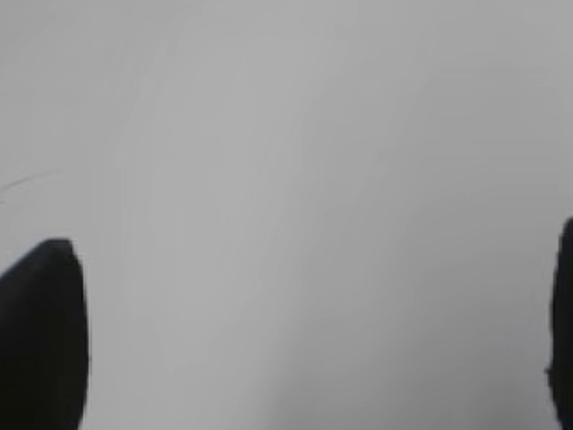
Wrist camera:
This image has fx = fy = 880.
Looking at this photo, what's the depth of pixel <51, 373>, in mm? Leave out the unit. 108
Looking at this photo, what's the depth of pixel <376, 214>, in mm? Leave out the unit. 376
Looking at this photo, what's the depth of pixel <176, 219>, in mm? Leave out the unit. 377
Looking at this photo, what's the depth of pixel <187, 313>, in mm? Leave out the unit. 357
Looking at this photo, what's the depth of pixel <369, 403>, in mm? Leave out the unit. 338
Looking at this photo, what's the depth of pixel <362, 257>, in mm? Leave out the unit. 366
